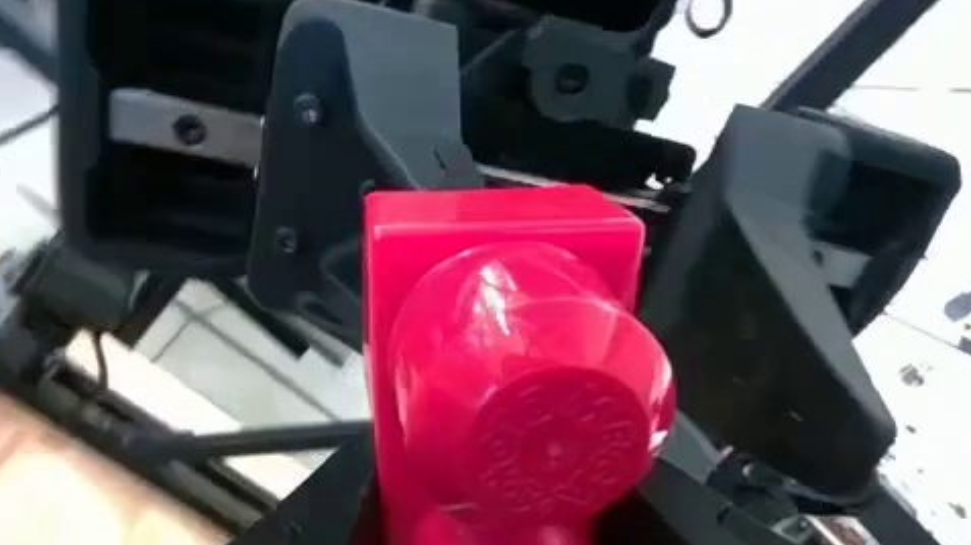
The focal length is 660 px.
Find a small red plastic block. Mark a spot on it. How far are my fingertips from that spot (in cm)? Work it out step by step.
Where the fingertips would meet: pixel (474, 452), depth: about 11.0 cm
Small red plastic block: pixel (518, 365), depth: about 6.3 cm
Ahead = object depth - fingertip depth = 6.3 - 11.0 = -4.7 cm
Right of the fingertips: about 0.0 cm
Down from the fingertips: about -1.6 cm
Distance = sqrt(ahead^2 + right^2 + down^2) = sqrt((-4.7)^2 + 0.0^2 + (-1.6)^2) = 5.0 cm
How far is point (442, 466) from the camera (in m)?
0.067
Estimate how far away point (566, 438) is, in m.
0.066
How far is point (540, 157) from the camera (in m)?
0.150
